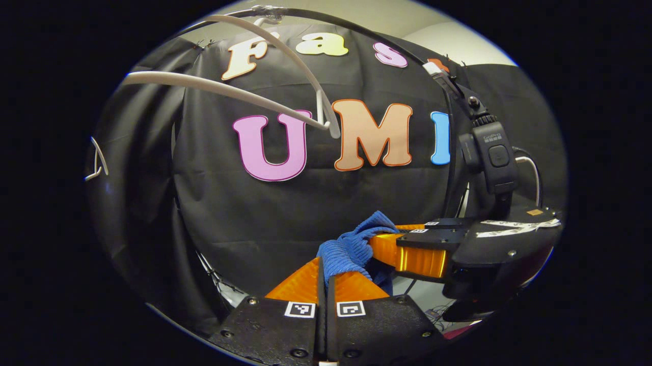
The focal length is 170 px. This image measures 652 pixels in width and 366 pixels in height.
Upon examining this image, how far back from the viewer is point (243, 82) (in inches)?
18.87

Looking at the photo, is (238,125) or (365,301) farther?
(238,125)

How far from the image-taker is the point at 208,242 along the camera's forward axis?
0.603 meters

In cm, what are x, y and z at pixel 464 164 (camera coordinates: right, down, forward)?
(62.3, -11.1, 52.7)

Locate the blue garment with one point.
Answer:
[351, 249]

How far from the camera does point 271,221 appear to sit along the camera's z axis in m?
0.602

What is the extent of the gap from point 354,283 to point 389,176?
0.569 metres

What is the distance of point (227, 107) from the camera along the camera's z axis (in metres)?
0.508

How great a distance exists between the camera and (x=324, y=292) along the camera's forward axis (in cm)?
8.2

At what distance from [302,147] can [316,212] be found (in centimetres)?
27.6

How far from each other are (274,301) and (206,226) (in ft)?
2.485

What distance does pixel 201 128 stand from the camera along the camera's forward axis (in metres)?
0.504

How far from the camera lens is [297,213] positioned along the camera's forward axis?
0.600 metres

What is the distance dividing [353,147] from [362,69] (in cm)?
39.4

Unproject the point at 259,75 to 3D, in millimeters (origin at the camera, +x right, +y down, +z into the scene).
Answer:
(-269, -516, 479)

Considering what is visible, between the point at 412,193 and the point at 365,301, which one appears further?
the point at 412,193

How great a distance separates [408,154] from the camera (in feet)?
1.844
